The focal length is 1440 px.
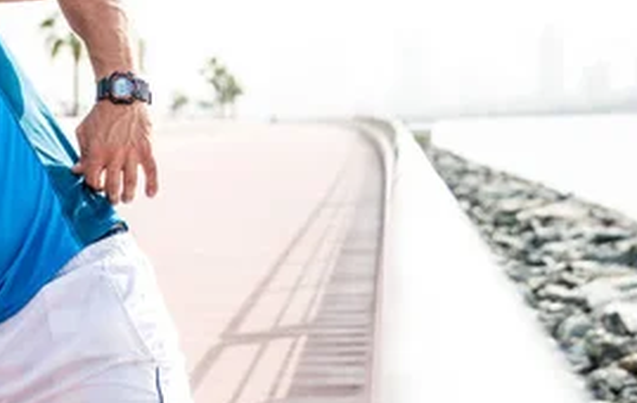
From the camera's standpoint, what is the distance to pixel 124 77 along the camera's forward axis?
2150mm

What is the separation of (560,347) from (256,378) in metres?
4.78

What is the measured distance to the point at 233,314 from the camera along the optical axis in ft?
30.7

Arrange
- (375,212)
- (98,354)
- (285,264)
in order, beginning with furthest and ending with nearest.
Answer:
(375,212), (285,264), (98,354)

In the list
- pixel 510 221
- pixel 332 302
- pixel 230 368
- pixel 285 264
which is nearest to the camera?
pixel 230 368

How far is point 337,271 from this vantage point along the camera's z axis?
36.9 feet

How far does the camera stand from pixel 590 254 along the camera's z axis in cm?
1830

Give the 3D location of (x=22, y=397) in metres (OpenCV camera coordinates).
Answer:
(-0.45, 0.29, 2.14)

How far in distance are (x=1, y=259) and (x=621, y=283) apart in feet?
41.7

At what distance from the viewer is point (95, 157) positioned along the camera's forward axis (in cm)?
211

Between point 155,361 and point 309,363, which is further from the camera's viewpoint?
point 309,363

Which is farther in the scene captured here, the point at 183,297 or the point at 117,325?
the point at 183,297

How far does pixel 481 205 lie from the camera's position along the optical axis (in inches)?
1120

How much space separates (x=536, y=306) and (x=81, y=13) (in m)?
12.2

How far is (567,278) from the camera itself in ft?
51.7

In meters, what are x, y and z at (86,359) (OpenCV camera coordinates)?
(-0.34, 0.23, 2.08)

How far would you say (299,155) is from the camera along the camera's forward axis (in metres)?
34.5

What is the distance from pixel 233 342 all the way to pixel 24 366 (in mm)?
6084

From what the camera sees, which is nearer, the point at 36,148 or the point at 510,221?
the point at 36,148

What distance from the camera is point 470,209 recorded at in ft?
88.1

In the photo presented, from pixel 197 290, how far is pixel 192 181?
14.0 metres

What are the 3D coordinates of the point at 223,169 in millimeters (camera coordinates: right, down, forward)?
(-1885, -635, 28579)

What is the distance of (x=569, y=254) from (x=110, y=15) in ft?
54.1
